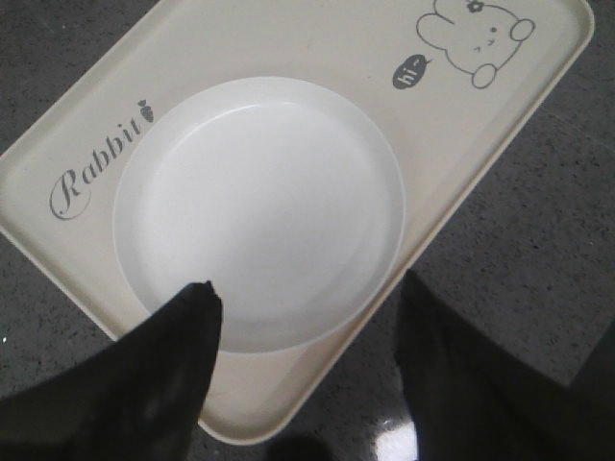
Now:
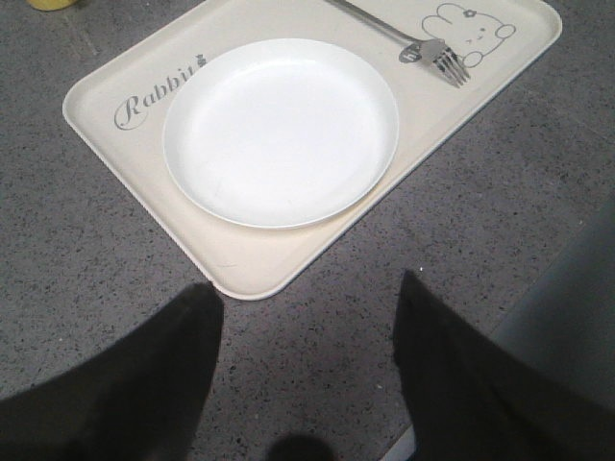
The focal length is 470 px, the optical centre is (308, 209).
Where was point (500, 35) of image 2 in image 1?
[515, 36]
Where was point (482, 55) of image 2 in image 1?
[496, 68]
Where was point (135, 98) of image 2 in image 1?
[71, 173]
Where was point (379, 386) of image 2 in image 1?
out of view
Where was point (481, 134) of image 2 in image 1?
[503, 184]
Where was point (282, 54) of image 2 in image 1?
[247, 95]
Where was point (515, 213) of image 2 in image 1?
[549, 288]
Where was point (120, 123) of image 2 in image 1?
[58, 210]
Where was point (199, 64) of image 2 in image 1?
[143, 115]
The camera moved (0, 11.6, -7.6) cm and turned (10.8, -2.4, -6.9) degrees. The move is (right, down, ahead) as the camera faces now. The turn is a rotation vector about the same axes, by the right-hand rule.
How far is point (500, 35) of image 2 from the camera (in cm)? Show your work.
Match in image 1: (515, 36)
Lens distortion: small
With the camera's turn undone = (515, 36) rotated by (-10.8, 2.4, 6.9) degrees = (543, 155)
Parallax in y = 155 - 35 = 120 px
Pixels from centre = 155 - 209 = -54 px
Depth = (focal length * move down - pixels from centre * move ahead) / parallax = (470 * 11.6 - (-54) * (-7.6)) / 120 = (5452 - 410.4) / 120 = 5041.6 / 120 = 42.0 cm
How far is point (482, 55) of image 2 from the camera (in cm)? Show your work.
Match in image 1: (496, 68)
Lens distortion: small
With the camera's turn undone = (496, 68) rotated by (-10.8, 2.4, 6.9) degrees = (523, 183)
Parallax in y = 183 - 55 = 128 px
Pixels from centre = 183 - 209 = -26 px
Depth = (focal length * move down - pixels from centre * move ahead) / parallax = (470 * 11.6 - (-26) * (-7.6)) / 128 = (5452 - 197.6) / 128 = 5254.4 / 128 = 41.0 cm
